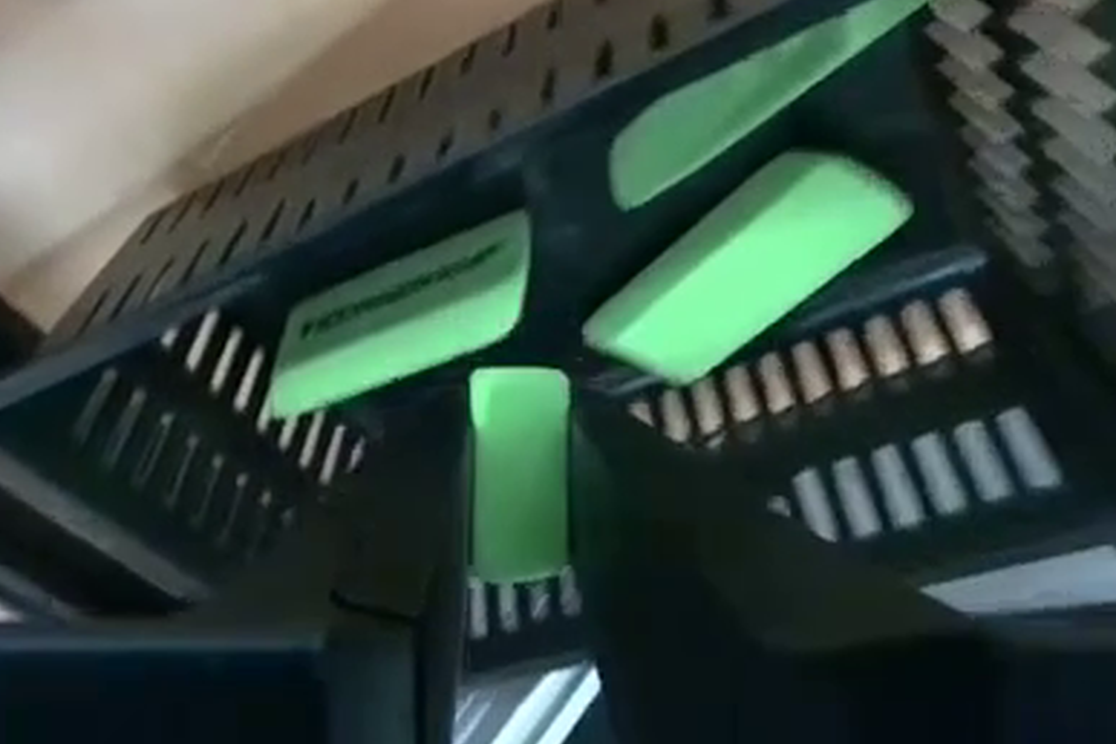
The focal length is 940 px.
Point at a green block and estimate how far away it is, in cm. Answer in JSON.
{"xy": [814, 209], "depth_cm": 15.1}
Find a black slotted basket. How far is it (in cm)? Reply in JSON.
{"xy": [981, 410], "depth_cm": 15.6}
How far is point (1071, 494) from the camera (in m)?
0.143
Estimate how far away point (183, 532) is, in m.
0.163
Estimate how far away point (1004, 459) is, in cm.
15.0
